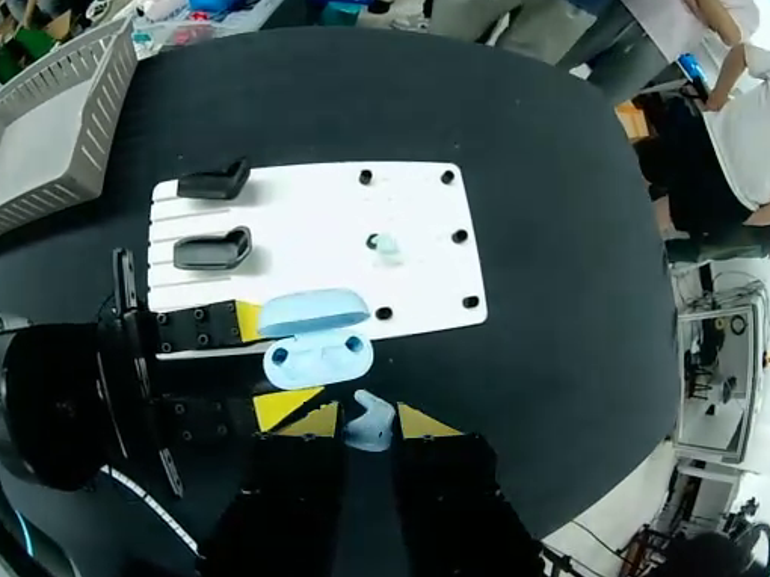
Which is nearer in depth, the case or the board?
the case
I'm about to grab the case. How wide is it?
4.1 centimeters
